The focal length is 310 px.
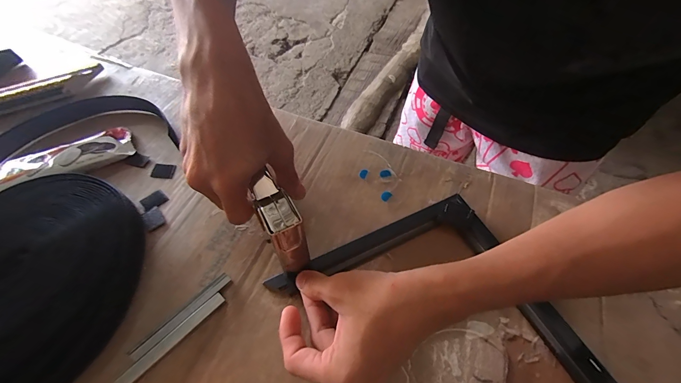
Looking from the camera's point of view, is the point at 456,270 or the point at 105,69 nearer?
the point at 456,270

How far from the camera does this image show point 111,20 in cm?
204.9

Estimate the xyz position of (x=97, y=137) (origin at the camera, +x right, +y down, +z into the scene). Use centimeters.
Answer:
(-27.6, -6.1, 34.9)

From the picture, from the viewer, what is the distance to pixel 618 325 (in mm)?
251

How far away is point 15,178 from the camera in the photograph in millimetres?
314

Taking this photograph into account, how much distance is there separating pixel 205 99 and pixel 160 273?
16.4 cm

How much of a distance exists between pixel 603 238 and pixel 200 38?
0.295 m

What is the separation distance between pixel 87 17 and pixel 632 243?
287.9cm

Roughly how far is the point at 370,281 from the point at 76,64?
2.642m

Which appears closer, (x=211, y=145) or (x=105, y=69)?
(x=211, y=145)

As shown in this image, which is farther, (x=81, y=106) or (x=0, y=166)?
(x=81, y=106)

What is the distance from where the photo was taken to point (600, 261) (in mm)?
191

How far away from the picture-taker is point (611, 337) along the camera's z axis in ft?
0.800

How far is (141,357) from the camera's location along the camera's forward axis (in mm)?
235

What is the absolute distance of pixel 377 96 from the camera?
1.544 m

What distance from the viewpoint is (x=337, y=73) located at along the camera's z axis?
1.707 m

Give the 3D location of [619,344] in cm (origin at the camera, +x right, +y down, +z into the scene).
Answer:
(21.8, 12.0, 24.1)

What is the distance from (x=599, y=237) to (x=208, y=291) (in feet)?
0.960

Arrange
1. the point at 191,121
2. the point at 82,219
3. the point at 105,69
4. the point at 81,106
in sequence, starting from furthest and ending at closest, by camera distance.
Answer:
1. the point at 105,69
2. the point at 81,106
3. the point at 82,219
4. the point at 191,121

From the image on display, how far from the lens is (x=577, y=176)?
428 mm

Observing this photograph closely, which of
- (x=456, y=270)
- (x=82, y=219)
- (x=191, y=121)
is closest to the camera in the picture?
(x=456, y=270)

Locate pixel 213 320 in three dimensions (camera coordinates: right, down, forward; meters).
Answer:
(-0.106, 0.108, 0.257)

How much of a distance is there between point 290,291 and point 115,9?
273.2cm
